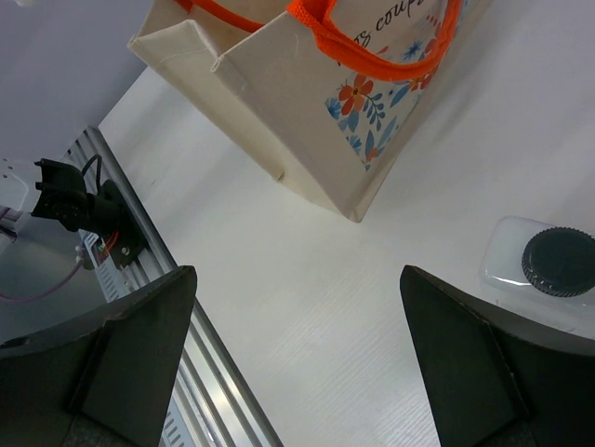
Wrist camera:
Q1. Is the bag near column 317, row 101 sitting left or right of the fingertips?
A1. right

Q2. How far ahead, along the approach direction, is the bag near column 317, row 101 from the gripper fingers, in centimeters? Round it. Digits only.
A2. 20

